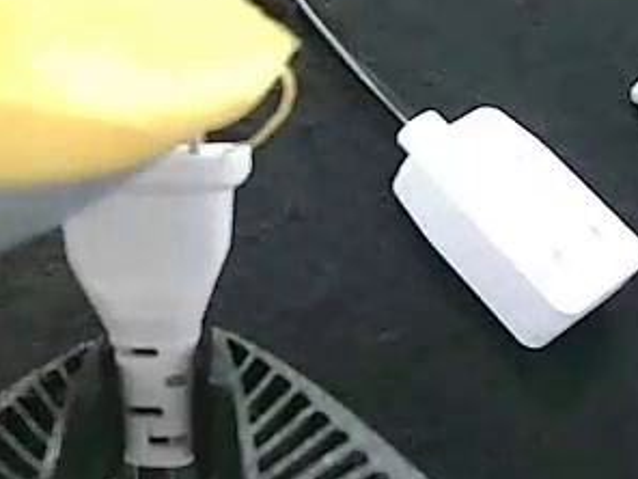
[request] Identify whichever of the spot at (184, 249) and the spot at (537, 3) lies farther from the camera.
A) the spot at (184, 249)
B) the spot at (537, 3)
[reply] B
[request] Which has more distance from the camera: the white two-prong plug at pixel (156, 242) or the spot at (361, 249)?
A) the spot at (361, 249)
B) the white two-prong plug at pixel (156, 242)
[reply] A
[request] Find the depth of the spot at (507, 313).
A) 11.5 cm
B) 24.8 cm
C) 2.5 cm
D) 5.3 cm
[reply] B
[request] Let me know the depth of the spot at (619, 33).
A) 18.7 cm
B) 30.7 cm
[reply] B
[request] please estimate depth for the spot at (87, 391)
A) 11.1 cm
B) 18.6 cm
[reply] A
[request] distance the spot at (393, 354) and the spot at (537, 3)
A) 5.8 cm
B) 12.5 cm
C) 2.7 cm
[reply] B
